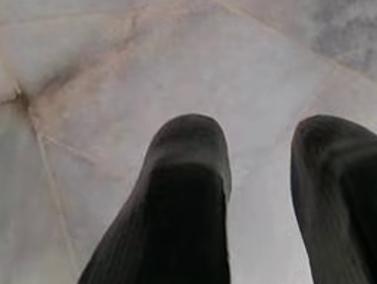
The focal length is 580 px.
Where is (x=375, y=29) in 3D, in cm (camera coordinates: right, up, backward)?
(22.3, 13.4, -69.3)

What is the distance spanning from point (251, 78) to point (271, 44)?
0.049 m

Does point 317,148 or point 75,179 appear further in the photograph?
point 75,179

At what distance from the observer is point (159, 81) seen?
2.260ft

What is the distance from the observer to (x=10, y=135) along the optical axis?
2.243ft

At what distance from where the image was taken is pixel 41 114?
2.250ft

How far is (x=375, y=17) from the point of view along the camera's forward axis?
0.694m

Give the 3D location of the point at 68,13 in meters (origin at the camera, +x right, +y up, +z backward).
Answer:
(-0.146, 0.156, -0.699)

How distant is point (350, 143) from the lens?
8.1 centimetres

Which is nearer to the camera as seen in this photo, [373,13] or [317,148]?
[317,148]

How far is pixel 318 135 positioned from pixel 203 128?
17mm

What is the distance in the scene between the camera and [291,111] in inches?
26.97

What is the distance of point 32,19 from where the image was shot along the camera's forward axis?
0.699 m

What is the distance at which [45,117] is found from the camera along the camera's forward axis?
2.248ft

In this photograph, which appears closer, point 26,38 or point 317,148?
point 317,148

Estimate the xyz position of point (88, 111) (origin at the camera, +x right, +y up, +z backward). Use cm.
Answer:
(-11.8, 3.6, -68.6)

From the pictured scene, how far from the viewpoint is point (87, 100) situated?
68.7 cm

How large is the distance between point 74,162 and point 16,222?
0.309 ft

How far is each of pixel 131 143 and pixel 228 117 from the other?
11.6cm

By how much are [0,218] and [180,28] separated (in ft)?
1.002

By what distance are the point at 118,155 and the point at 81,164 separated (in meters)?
0.045
